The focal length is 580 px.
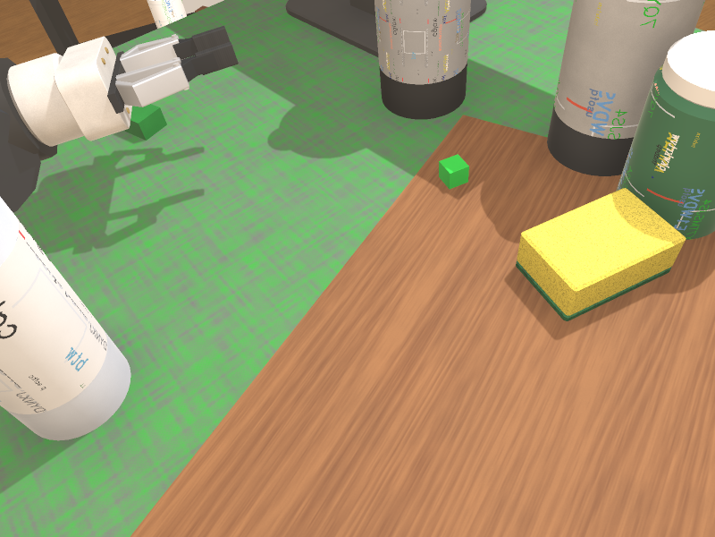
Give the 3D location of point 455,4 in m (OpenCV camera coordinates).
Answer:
(0.085, -0.229, 0.498)

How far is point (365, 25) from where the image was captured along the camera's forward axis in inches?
27.24

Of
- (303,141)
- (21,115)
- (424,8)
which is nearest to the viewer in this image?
(21,115)

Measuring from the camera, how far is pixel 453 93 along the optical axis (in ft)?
1.86

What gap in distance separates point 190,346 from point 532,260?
10.21 inches

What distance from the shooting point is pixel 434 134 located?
22.13 inches

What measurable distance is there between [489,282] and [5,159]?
0.39m

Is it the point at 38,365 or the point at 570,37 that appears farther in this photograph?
the point at 570,37

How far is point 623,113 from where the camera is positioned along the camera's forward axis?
0.45m

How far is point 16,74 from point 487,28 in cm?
49.7

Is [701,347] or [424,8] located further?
[424,8]

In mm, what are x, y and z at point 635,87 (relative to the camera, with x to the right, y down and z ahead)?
(209, -136, 432)

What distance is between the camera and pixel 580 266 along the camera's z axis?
39.2 cm

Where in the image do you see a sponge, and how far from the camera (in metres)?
[597, 252], 0.398 metres

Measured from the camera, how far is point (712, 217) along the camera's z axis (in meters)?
0.42

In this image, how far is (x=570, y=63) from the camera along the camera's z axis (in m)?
0.45

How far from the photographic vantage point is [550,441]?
0.35 metres

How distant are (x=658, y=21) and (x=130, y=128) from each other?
490 millimetres

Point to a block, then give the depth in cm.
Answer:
(146, 121), 59.2 cm
